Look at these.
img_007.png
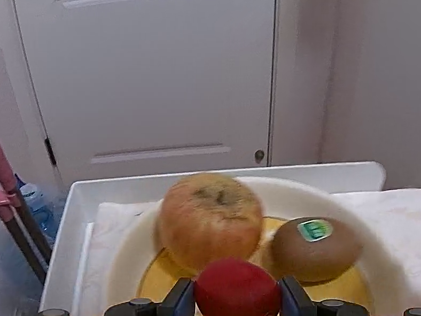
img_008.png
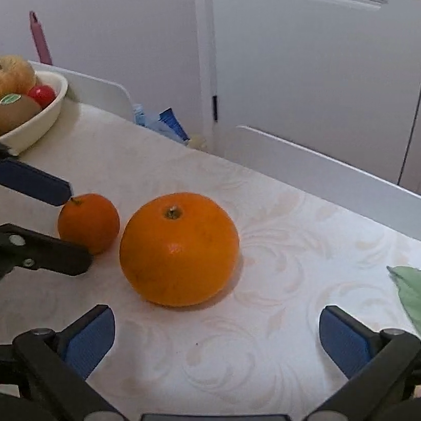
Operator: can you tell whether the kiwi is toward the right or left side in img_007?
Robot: Right.
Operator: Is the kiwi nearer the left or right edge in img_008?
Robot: Left.
